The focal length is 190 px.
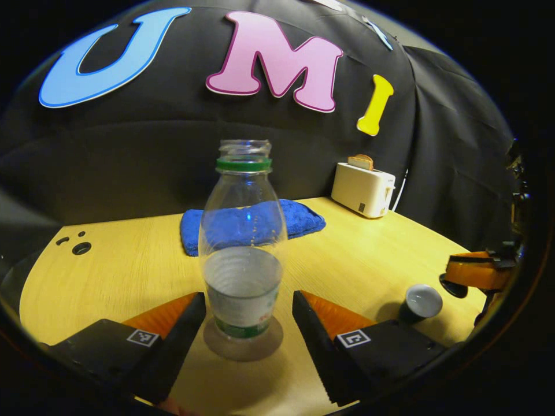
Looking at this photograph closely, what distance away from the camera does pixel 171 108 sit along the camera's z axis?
0.27 metres

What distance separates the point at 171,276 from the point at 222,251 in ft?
0.62

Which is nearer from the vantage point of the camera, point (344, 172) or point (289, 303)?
point (289, 303)

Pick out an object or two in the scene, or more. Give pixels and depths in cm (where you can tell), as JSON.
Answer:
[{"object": "round grey coaster", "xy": [243, 349], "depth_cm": 13.8}, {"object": "clear water bottle", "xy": [243, 255]}, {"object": "white toaster", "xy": [362, 188], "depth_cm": 53.4}, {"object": "open dark teacup", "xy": [421, 301]}, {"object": "folded blue towel", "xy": [251, 222], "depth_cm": 10.0}]

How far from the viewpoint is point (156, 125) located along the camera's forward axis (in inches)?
10.89

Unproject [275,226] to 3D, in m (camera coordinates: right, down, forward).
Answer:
(-0.001, 0.012, 0.107)

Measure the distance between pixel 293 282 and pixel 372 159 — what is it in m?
0.61

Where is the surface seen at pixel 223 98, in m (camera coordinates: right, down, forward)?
(-0.102, -0.257, 0.310)

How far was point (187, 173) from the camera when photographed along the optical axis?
0.37 meters

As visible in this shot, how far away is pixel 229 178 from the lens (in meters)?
0.10

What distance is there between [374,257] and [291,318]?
0.23 meters

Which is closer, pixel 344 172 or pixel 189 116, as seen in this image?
pixel 189 116

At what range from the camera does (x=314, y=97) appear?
388 mm

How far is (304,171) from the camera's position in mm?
533

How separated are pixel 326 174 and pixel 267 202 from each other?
51.9cm

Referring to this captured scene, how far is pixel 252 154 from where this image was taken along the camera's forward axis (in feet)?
0.31

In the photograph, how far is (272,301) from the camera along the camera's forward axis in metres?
0.12
